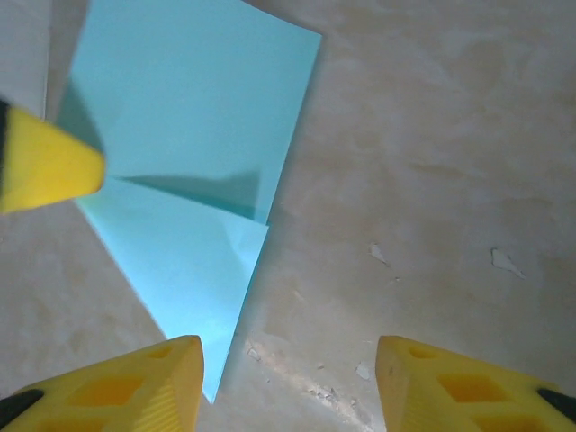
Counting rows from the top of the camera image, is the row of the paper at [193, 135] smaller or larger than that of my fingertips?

Smaller.

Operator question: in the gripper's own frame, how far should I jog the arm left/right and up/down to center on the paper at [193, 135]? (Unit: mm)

Left by 45mm; up by 35mm.

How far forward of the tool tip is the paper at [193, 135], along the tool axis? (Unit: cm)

10.1cm.

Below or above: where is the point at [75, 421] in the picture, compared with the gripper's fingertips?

Below.

